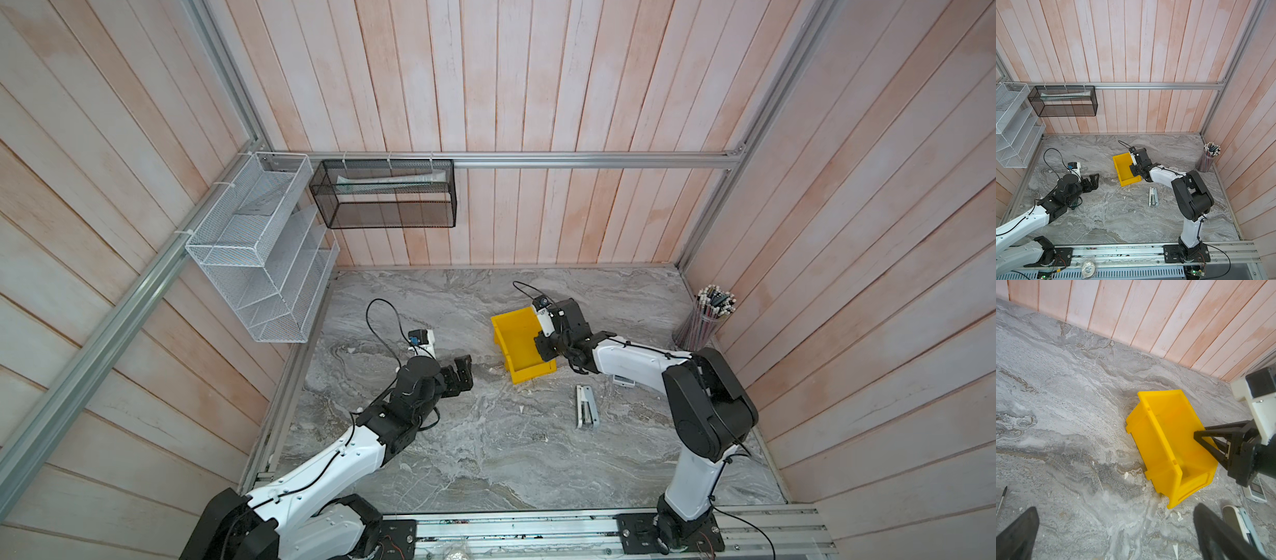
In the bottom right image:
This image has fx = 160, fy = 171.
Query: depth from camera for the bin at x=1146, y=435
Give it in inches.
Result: It's 11.3 in away.
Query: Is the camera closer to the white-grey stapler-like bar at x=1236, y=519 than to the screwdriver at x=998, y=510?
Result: No.
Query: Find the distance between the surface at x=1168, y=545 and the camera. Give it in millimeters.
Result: Close to 253 mm.
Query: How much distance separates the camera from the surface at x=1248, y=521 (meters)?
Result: The camera is 0.331 m from the surface at x=1248, y=521.
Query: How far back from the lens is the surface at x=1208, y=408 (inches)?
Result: Somewhere near 21.2 in.
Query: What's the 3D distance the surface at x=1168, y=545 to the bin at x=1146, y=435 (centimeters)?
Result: 16.6 cm
